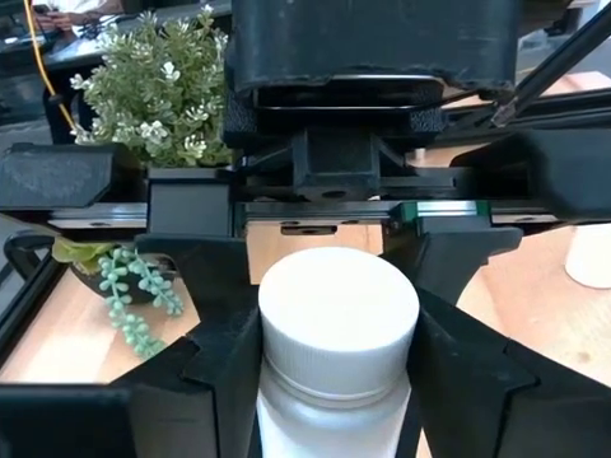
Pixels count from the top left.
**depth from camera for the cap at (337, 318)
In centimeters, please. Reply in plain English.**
Relative to the camera, the cap at (337, 318) sits at a depth of 9.4 centimeters.

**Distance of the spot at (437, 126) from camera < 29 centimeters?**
Yep.

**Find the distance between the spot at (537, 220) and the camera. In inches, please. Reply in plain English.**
The spot at (537, 220) is at a depth of 5.5 inches.

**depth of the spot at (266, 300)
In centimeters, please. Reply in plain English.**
The spot at (266, 300) is at a depth of 10.0 centimeters.

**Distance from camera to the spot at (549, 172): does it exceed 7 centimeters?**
Yep.

